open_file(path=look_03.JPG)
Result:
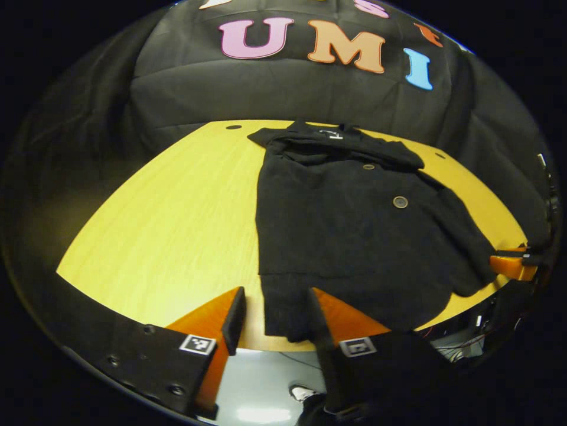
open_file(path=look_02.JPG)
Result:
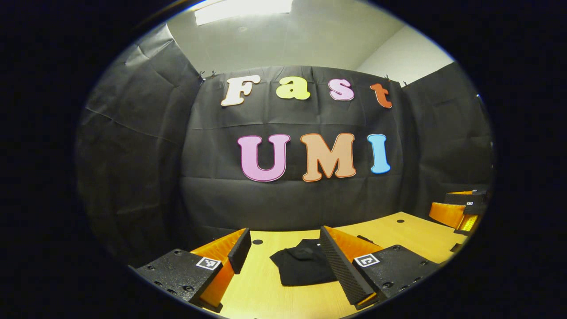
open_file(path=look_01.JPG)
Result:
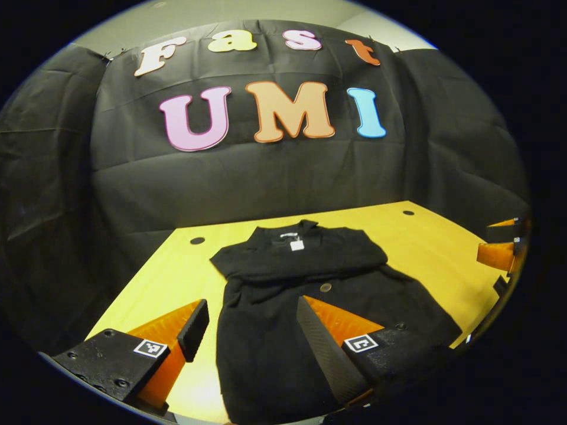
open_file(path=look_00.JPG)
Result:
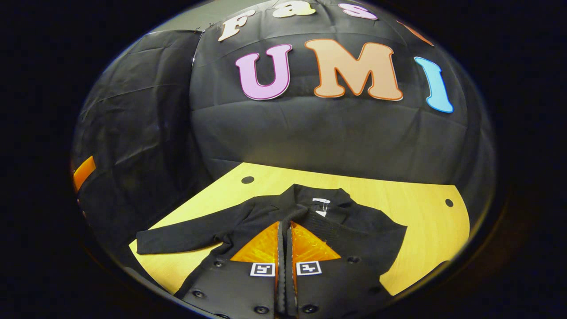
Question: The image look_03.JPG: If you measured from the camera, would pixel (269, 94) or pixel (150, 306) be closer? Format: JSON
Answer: {"answer": "pixel (150, 306)"}

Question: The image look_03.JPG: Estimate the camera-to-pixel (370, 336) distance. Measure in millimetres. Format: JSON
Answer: {"answer_mm": 65}

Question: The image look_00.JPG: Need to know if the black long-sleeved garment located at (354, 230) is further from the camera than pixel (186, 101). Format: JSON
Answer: {"answer": false}

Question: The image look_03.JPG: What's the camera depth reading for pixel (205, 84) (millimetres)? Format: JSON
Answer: {"answer_mm": 532}

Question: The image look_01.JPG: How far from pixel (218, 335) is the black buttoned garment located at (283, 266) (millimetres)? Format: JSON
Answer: {"answer_mm": 188}

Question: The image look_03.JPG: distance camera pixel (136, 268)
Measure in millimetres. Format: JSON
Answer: {"answer_mm": 142}

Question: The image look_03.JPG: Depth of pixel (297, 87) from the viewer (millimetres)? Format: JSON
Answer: {"answer_mm": 565}

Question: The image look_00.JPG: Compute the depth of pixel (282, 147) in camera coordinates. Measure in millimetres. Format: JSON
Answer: {"answer_mm": 666}

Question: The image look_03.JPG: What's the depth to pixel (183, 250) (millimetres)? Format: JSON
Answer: {"answer_mm": 168}

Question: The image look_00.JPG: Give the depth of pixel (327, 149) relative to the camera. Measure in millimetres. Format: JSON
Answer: {"answer_mm": 587}

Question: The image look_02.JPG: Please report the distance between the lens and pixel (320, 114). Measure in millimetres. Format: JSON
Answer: {"answer_mm": 785}

